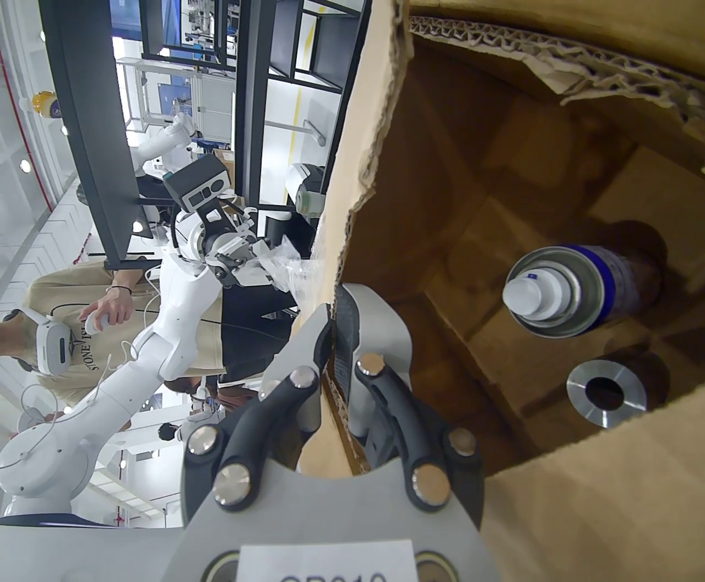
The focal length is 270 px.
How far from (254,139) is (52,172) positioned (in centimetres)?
547.5

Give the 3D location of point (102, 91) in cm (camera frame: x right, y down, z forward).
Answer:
(-52.4, -42.9, 52.9)

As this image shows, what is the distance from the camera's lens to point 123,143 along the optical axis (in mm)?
664

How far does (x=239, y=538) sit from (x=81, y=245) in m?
5.485

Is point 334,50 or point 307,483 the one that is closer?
point 307,483

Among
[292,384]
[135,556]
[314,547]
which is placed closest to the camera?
[314,547]

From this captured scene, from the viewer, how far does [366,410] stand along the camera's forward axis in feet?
0.260

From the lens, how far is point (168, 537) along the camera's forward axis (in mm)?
415

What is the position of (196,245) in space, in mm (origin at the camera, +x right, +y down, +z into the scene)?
(-219, -62, 392)

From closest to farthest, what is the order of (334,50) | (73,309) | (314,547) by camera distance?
(314,547), (73,309), (334,50)

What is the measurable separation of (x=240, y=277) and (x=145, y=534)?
441 mm

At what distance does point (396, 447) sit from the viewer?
0.217 feet

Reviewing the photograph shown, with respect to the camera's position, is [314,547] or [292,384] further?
[292,384]

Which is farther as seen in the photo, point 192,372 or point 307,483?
point 192,372

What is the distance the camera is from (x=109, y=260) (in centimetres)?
61.3

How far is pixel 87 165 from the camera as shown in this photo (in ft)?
1.586

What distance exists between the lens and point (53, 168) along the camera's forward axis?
3719 millimetres

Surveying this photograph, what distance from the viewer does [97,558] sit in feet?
1.035

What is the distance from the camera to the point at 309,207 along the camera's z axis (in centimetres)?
86.8

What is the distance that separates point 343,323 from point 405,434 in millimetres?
46

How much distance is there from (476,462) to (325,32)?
1.856 meters

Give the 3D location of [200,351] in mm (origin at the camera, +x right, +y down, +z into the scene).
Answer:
(-413, 184, 763)

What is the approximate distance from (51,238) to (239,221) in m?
5.122
